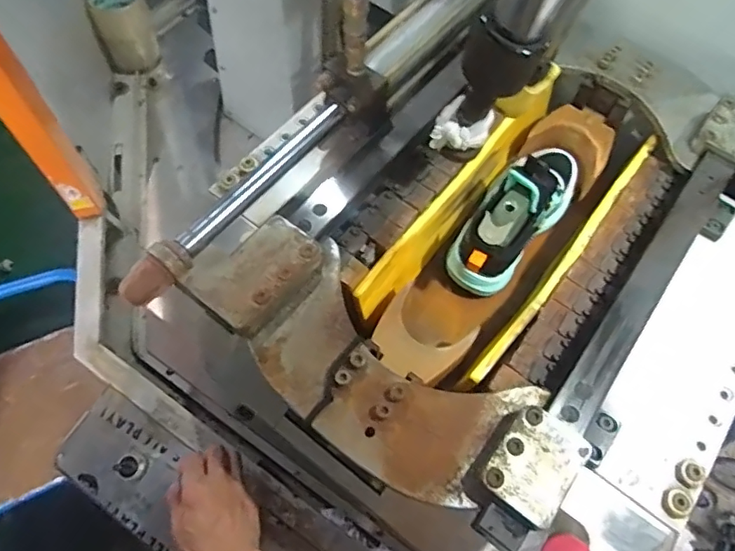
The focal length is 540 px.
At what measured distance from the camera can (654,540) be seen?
446 millimetres

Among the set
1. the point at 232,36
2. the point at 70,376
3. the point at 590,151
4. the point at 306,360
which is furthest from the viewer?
the point at 70,376

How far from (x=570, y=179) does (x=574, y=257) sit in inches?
5.77

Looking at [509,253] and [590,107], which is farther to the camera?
[590,107]

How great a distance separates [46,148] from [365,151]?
0.403 meters

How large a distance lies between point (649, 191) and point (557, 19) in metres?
0.243

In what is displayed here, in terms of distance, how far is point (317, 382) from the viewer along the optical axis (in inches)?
18.21

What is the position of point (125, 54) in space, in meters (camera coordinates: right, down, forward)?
(-0.429, -0.392, 0.951)

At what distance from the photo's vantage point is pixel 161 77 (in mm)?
992

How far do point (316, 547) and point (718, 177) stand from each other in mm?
587

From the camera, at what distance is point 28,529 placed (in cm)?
123.1

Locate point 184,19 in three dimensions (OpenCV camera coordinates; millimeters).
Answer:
(-361, -505, 1061)

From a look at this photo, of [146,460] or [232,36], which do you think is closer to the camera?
[146,460]

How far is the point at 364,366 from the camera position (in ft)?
1.531

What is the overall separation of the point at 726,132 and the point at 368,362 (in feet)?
1.574

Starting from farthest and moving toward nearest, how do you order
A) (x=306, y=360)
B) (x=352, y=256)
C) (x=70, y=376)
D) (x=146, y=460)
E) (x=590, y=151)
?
(x=70, y=376), (x=590, y=151), (x=146, y=460), (x=352, y=256), (x=306, y=360)

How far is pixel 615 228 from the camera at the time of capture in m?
0.589

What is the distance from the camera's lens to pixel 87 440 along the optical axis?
0.620 metres

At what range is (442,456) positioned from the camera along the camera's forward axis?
17.19 inches

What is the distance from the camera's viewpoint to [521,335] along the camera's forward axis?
1.718 ft

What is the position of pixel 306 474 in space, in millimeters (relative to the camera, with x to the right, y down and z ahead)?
(-78, 255, 685)

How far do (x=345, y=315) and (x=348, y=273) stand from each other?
2.50 inches

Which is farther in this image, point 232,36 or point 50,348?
point 50,348
